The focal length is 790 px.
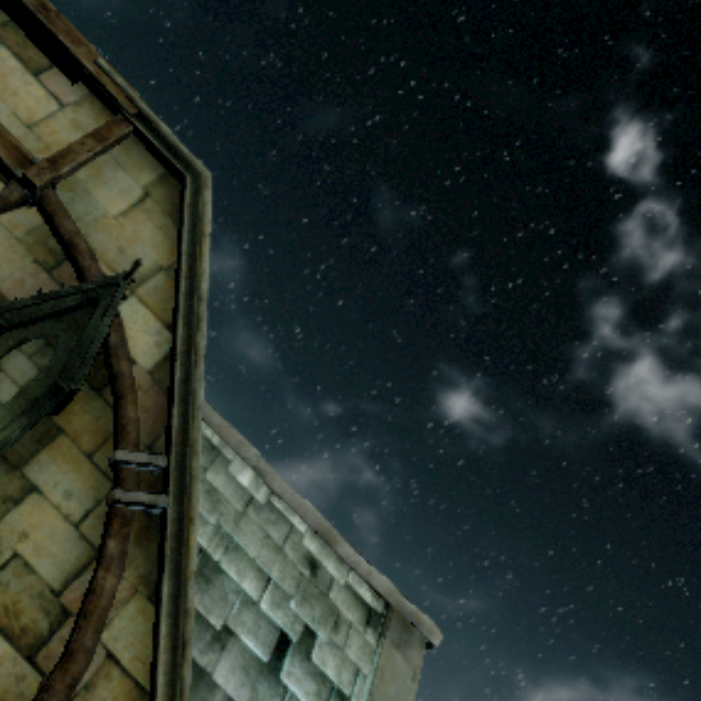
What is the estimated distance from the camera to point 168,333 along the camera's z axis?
27.3 feet

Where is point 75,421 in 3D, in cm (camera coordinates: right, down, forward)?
(-269, 69, 722)

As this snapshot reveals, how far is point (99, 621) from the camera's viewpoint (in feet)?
21.1

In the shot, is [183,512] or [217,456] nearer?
[183,512]

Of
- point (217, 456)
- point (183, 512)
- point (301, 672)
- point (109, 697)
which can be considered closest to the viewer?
point (109, 697)

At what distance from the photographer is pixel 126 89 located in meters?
9.19

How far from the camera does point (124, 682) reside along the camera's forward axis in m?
6.47

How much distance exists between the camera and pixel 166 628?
6764 mm

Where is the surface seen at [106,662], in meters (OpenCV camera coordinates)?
(-2.14, 2.73, 6.45)

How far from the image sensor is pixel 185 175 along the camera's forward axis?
9270 mm

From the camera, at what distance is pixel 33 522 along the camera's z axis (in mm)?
6558

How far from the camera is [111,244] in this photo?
8.38 m

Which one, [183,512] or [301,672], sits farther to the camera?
[301,672]

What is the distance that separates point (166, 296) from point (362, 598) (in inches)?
200

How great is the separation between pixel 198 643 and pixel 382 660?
3072 mm

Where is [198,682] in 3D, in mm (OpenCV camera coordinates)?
(-1585, 3392, 7693)

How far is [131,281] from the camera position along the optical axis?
7.57 meters

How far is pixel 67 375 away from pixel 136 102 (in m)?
4.02

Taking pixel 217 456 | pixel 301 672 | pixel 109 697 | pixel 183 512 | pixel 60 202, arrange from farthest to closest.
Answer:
pixel 217 456
pixel 301 672
pixel 60 202
pixel 183 512
pixel 109 697

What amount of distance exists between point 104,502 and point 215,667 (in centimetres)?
230

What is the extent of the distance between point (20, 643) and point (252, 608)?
3.35m

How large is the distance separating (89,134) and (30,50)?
1.36m

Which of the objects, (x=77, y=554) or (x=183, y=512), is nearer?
(x=77, y=554)
